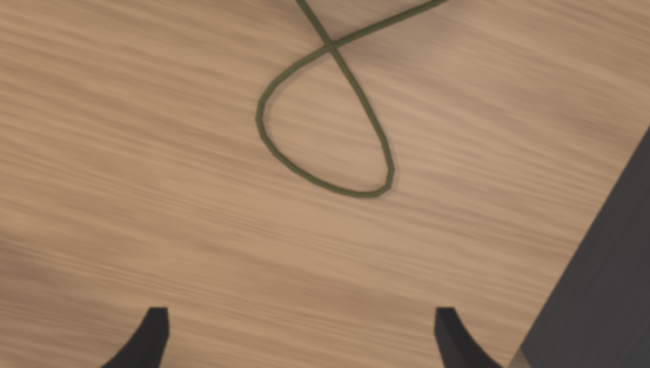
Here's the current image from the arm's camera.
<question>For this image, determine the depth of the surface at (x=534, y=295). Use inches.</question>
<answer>Roughly 14.0 inches.</answer>
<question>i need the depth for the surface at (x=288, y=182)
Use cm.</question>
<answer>Roughly 31.5 centimetres.</answer>
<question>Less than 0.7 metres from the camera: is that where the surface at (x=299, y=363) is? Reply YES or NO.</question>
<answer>YES.</answer>
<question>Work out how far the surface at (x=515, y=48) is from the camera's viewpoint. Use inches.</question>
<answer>Roughly 11.5 inches.</answer>
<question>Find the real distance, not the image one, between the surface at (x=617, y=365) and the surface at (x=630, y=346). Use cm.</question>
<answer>Roughly 3.2 centimetres.</answer>
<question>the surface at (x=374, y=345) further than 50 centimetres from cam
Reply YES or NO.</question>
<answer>NO.</answer>
